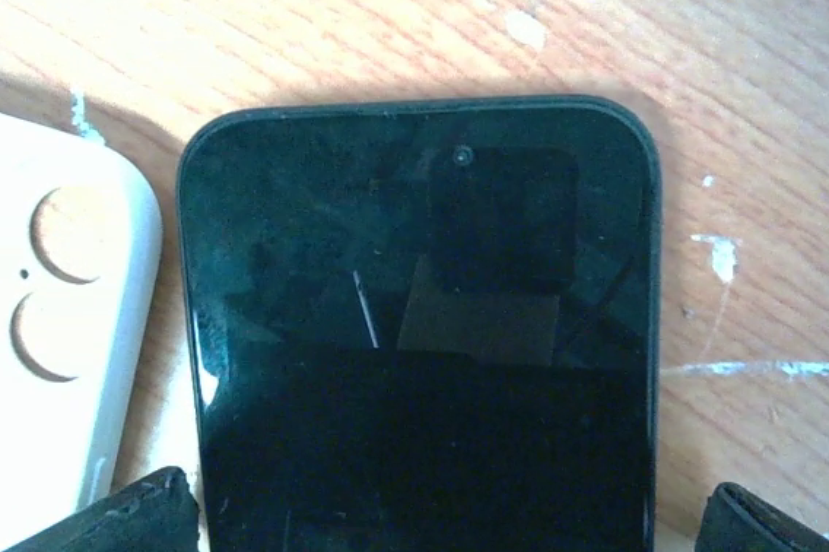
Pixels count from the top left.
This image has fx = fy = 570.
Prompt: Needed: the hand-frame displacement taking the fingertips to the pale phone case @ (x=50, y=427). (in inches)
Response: left 2.8 inches, then up 0.3 inches, then forward 0.3 inches

